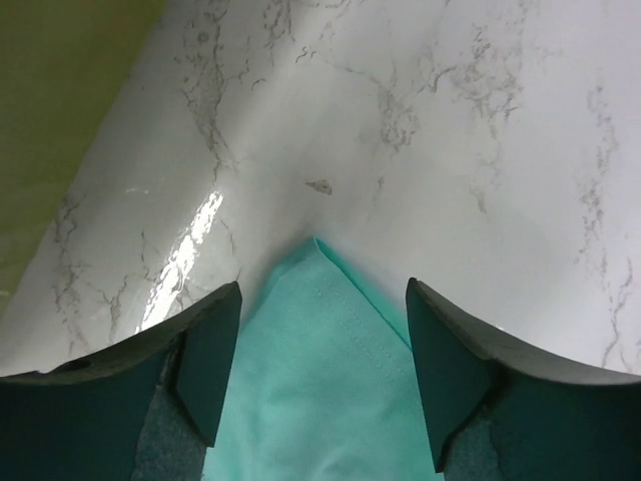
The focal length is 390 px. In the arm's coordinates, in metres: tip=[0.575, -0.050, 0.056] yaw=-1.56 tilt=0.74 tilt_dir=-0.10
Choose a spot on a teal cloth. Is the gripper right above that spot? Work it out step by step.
Teal cloth: at (324, 400)
Spot straight below the gripper: (315, 271)
Error right in the image ≈ 0.004 m
Error up in the image ≈ -0.067 m
Image right, in the arm's axes = (cos(yaw), sin(yaw)) = (cos(-1.56), sin(-1.56)) = (0.011, -1.000)
Image up, in the arm's axes = (-sin(yaw), cos(yaw)) = (1.000, 0.011)
Move = error right × image right + error up × image up = 0.004 × (0.011, -1.000) + (-0.067) × (1.000, 0.011) = (-0.067, -0.005) m
New position = tip + move = (0.575, -0.050) + (-0.067, -0.005) = (0.508, -0.055) m
Distance to move = √((-0.067)² + (-0.005)²) = 0.067 m
Lined up (within 0.02 m)? 0.067 ≥ 0.02, so no
